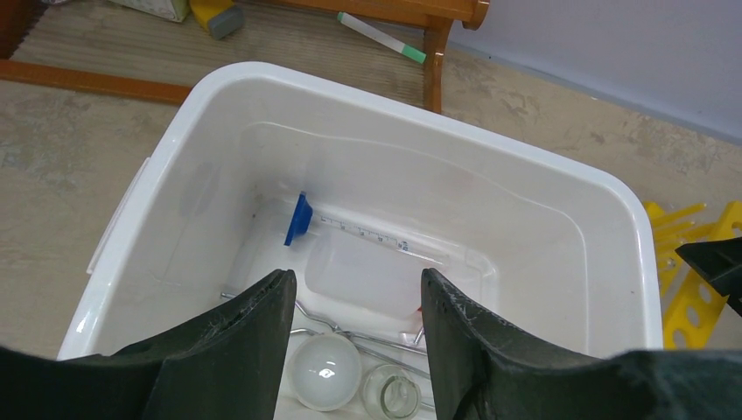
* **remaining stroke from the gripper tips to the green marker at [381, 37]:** 39.7 cm
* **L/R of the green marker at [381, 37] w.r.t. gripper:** right
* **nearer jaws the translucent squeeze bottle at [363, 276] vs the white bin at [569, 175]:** the white bin
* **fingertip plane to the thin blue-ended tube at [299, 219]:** 15.2 cm
